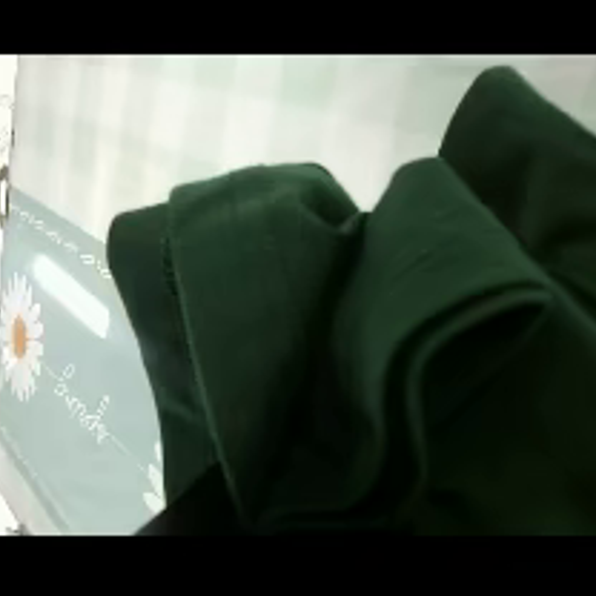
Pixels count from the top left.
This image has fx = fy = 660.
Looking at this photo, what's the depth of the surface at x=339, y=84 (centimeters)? 29.7
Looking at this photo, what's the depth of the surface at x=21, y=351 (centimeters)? 63.0
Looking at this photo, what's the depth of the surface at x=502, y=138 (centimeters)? 22.7
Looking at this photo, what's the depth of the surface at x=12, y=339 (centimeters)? 64.8
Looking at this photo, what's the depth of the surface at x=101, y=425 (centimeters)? 49.8
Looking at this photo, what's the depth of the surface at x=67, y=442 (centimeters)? 55.3
